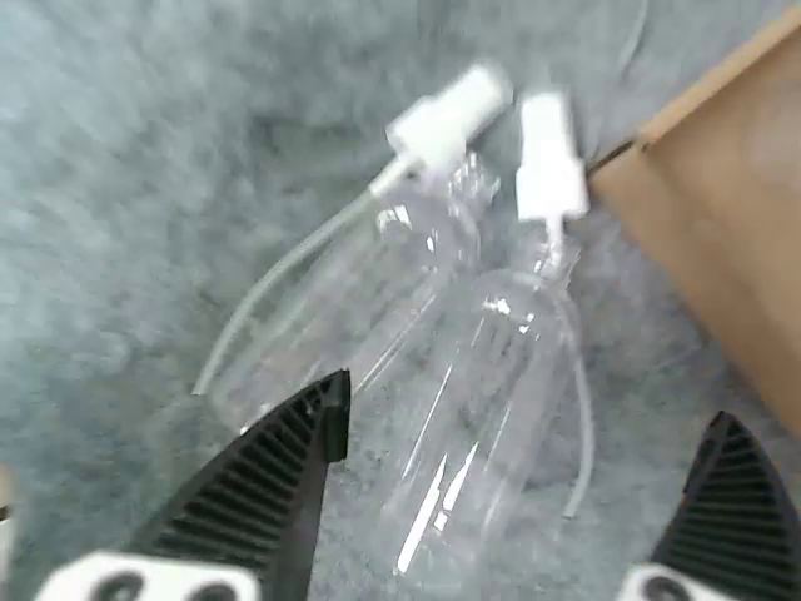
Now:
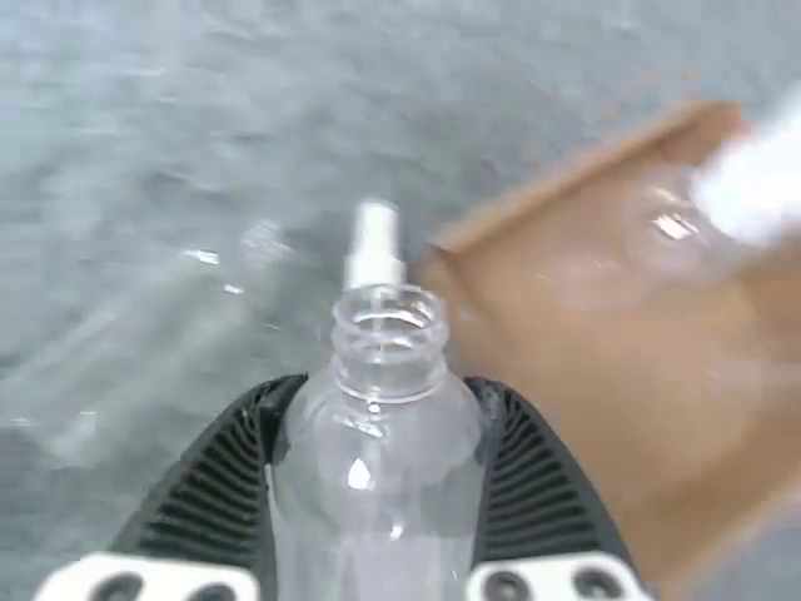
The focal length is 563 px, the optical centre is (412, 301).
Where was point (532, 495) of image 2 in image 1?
on the gripper
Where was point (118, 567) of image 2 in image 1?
on the gripper
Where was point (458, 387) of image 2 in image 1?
moved
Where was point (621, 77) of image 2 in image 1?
out of view
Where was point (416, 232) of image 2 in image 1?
[585, 116]
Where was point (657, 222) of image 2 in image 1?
out of view
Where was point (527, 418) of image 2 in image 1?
on the gripper
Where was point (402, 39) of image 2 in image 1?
out of view
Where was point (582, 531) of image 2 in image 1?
on the gripper
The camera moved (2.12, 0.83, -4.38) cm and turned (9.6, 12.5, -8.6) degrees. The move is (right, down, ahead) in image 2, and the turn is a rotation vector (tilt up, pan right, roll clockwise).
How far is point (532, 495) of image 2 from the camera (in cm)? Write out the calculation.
Same point in image 1: it moves with the camera, so can't triangulate
Depth ≈ 9.4 cm
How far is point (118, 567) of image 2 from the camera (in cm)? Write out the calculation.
Same point in image 1: it moves with the camera, so can't triangulate
Depth ≈ 7.1 cm
